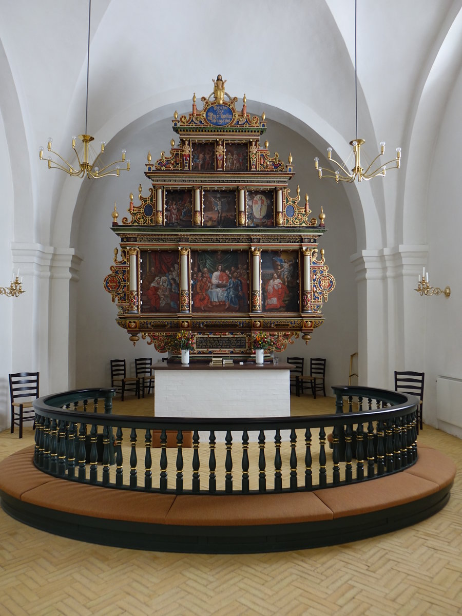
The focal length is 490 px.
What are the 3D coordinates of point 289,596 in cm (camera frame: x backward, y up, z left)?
(-328, -194, -39)

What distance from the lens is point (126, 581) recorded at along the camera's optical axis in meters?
3.49

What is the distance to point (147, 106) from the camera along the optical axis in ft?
34.8

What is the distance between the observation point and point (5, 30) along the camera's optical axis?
27.6ft

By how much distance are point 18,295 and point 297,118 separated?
697 centimetres

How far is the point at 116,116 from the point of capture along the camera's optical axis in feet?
34.7

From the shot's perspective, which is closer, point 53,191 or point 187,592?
point 187,592

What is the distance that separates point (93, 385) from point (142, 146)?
22.4ft

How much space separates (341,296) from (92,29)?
8617 mm

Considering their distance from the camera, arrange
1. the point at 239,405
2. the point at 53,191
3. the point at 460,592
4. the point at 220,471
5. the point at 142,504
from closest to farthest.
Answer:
the point at 460,592 → the point at 142,504 → the point at 220,471 → the point at 239,405 → the point at 53,191

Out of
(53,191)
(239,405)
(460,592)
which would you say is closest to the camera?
(460,592)

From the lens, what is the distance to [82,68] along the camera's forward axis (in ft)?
30.8

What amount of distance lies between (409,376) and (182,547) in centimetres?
720

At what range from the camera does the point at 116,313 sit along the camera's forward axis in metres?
14.0

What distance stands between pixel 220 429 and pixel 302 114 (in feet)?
27.8

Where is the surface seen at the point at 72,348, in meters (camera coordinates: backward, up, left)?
(-10.82, -0.90, 3.51)

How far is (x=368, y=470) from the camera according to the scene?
4.73 m

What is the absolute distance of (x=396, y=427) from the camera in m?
4.93

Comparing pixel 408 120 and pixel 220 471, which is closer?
pixel 220 471

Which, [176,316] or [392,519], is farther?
[176,316]

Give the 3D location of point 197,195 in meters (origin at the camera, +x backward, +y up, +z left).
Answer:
(-9.62, 2.21, 0.66)

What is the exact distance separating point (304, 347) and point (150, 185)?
6.46 meters

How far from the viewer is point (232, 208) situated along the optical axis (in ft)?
32.3
